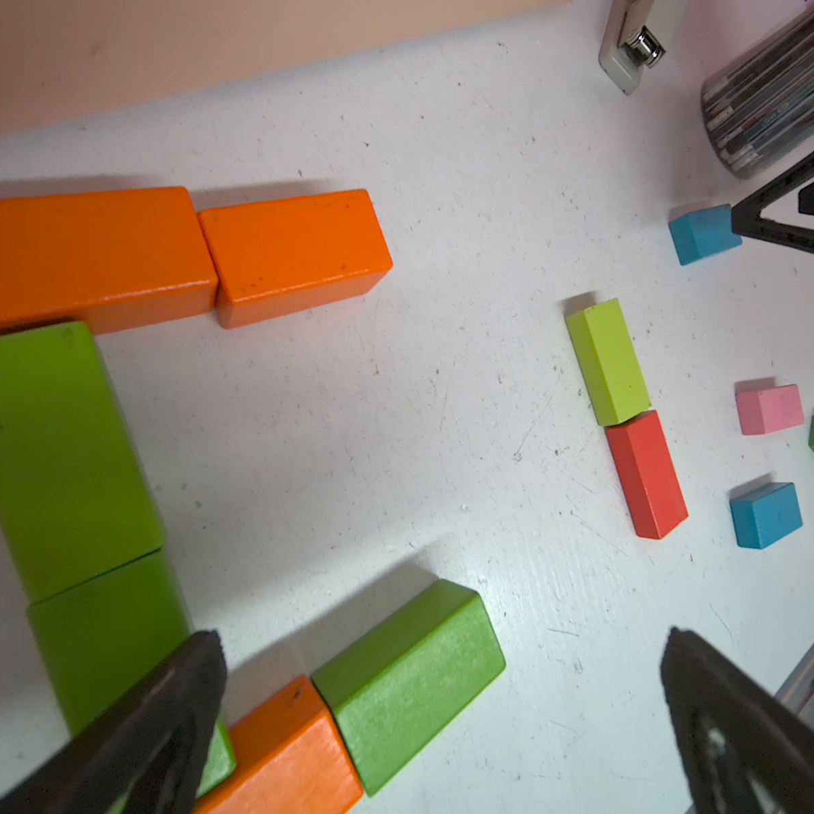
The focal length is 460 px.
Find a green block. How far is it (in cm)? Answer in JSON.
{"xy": [410, 677], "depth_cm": 14.7}
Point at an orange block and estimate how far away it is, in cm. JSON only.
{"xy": [285, 753], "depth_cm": 12.6}
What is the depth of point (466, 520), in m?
0.20
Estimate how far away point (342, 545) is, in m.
0.17
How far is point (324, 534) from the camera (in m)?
0.17
